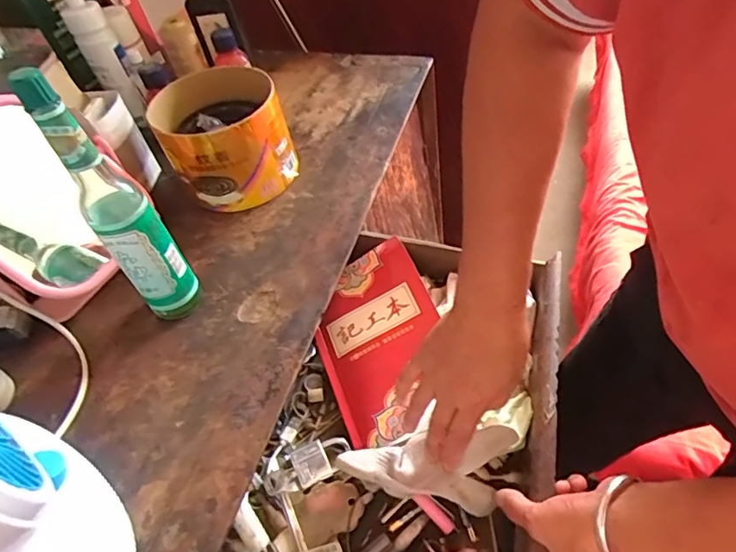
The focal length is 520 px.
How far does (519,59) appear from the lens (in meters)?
0.367

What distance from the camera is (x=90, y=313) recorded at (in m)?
0.540

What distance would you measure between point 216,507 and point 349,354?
8.40 inches

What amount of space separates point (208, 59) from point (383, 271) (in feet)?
1.338

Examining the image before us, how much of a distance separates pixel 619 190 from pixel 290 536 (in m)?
0.935

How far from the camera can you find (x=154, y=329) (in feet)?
1.714

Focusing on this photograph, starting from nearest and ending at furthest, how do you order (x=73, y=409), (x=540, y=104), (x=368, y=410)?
1. (x=540, y=104)
2. (x=73, y=409)
3. (x=368, y=410)

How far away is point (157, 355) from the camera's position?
502mm

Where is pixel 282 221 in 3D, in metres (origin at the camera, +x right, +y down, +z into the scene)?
(-0.095, -0.062, 0.597)

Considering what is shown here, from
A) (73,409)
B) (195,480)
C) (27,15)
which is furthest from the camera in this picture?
(27,15)

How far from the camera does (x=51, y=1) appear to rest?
63.5cm

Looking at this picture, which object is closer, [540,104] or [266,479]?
[540,104]

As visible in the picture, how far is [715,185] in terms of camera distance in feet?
0.788

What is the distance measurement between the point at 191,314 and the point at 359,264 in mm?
190

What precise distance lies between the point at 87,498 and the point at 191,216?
332 millimetres

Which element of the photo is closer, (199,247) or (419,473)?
(419,473)

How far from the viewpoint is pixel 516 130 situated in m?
0.391

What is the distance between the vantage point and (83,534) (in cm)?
35.2

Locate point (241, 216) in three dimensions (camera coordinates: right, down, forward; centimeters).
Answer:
(-14.4, -6.9, 61.0)

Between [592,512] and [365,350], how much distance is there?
0.907ft

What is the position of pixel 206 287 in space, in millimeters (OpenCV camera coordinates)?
(-161, 12, 540)

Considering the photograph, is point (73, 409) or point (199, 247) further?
point (199, 247)

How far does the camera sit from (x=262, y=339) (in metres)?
0.497
